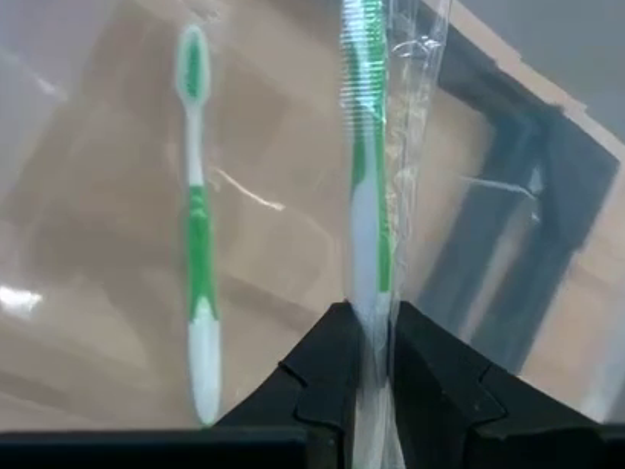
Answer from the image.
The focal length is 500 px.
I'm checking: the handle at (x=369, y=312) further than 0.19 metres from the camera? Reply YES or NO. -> NO
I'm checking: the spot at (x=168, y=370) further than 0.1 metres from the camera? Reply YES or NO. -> YES
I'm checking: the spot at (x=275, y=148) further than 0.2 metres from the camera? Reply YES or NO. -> YES
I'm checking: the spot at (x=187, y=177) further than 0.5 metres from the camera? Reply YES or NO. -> NO
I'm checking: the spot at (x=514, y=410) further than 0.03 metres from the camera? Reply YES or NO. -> YES
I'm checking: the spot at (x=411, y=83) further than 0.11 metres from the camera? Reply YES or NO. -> YES
